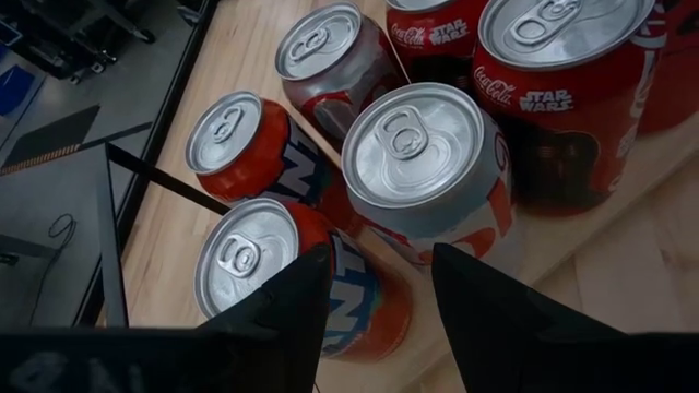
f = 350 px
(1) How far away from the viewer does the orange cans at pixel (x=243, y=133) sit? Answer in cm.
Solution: 18.4
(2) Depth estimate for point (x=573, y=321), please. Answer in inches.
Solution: 2.4
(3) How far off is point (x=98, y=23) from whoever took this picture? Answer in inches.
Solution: 130.8
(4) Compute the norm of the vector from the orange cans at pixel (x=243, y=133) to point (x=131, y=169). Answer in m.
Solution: 0.109
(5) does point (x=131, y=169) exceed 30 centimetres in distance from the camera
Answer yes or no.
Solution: no
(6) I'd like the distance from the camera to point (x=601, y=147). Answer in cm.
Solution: 13.8
